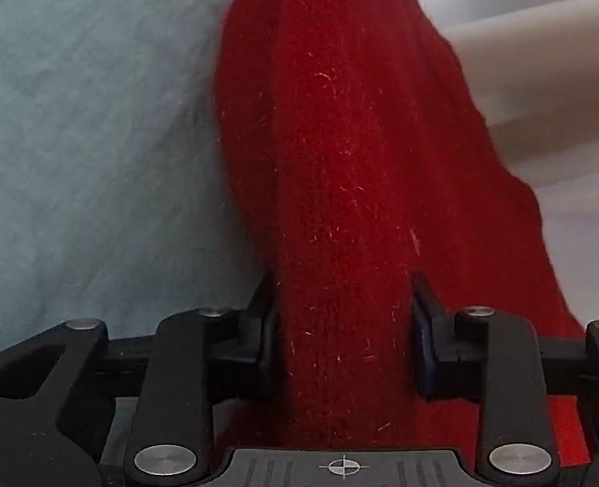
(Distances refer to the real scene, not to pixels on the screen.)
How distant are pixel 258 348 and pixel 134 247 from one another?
0.06 metres

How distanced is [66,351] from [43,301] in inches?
1.67

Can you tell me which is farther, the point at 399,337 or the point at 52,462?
the point at 399,337

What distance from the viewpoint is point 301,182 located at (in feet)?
0.39

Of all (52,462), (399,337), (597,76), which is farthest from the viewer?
(597,76)

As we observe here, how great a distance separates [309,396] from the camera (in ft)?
0.35

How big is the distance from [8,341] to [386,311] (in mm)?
78

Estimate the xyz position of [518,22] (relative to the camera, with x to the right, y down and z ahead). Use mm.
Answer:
(126, -125, 315)

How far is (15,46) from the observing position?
12.8 cm

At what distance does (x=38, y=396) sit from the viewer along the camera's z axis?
0.08 meters

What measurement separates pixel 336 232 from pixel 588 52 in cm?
27.1

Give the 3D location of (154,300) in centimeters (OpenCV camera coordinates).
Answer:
(-3.7, 1.5, 15.4)

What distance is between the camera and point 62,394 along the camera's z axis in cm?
7.8

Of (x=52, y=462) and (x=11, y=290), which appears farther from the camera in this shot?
(x=11, y=290)

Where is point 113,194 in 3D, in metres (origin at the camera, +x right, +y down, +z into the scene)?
(-0.047, -0.011, 0.148)

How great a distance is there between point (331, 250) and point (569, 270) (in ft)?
1.47

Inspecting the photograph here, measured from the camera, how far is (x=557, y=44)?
1.019 ft

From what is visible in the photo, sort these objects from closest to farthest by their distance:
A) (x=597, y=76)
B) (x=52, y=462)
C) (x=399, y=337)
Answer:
(x=52, y=462)
(x=399, y=337)
(x=597, y=76)

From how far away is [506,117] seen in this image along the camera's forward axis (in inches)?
14.85

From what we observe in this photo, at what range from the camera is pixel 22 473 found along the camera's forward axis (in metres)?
0.06

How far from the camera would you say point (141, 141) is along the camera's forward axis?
157mm

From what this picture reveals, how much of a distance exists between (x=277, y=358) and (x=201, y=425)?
0.115ft
